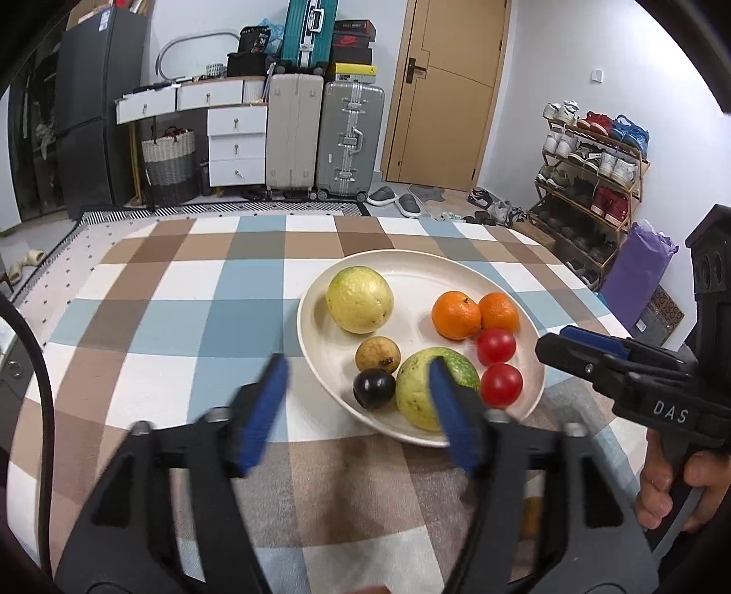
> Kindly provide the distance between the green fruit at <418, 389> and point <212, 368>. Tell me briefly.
14.6 cm
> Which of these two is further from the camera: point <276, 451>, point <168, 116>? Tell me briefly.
Point <168, 116> is further.
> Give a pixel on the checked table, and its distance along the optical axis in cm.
<183, 320>, 21.2 cm
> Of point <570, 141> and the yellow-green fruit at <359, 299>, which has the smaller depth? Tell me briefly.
The yellow-green fruit at <359, 299> is closest.
